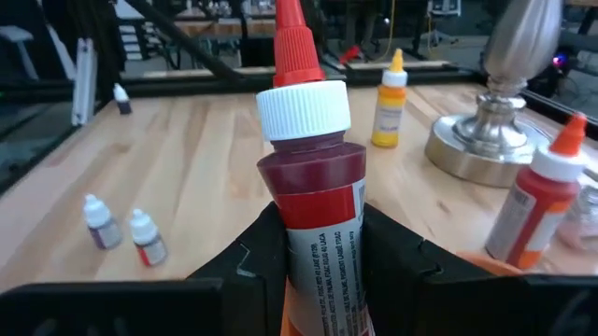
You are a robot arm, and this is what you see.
**Question:** Find the lamp in the camera frame (x forward, y right, z up) and report its coordinates in cm.
**Answer:** [32.9, 20.5, 2.0]

